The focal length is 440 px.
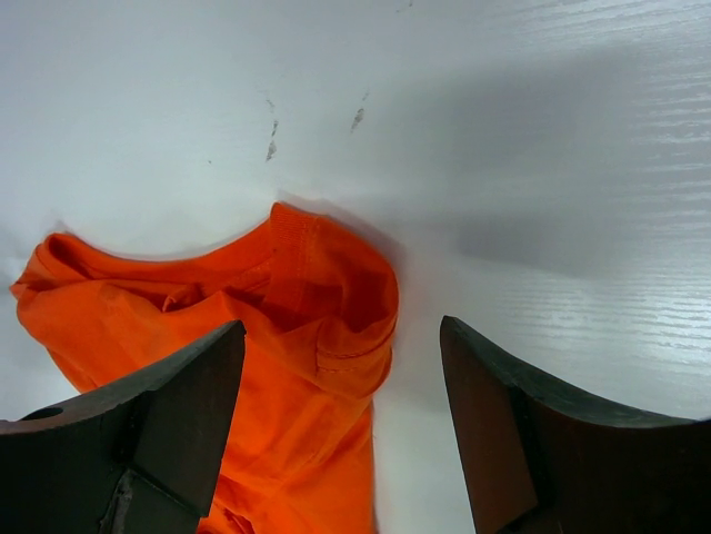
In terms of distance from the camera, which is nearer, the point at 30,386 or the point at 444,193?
the point at 444,193

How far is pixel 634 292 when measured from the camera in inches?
5.97

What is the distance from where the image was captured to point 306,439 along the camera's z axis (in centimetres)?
23.9

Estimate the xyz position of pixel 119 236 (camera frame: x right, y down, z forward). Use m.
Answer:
(-0.147, -0.021, 0.269)

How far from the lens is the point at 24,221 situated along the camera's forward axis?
1.025 ft

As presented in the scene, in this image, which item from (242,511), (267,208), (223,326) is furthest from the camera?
(242,511)

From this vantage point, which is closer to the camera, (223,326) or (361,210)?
(223,326)

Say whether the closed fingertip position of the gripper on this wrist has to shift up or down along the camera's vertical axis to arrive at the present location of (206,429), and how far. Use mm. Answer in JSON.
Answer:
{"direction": "down", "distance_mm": 21}

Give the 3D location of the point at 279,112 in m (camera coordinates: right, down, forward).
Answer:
(-0.033, -0.066, 0.185)

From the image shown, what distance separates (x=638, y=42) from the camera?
4.90 inches

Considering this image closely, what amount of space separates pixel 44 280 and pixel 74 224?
0.172ft

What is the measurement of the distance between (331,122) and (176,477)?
13.6 centimetres

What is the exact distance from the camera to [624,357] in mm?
162

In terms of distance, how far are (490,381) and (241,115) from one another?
15.8cm

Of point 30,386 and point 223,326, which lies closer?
point 223,326

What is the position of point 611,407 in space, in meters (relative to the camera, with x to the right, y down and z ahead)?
(0.044, 0.024, 0.075)

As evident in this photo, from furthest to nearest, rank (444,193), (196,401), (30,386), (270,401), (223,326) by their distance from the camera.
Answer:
(30,386) → (270,401) → (444,193) → (223,326) → (196,401)

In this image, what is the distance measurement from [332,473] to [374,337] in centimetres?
11.4

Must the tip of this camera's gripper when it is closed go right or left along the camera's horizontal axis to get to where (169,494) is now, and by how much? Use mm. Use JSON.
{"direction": "left", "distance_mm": 34}

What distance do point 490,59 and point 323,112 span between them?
0.067m

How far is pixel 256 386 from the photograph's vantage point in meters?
0.248

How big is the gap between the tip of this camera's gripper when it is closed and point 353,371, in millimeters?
37

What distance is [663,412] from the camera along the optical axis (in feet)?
0.539

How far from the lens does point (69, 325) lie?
0.978 feet

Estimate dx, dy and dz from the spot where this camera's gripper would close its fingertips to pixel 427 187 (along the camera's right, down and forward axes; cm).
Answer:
(3.2, -5.1, 2.1)

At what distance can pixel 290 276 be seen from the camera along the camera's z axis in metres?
0.205

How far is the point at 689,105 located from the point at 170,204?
22.7 cm
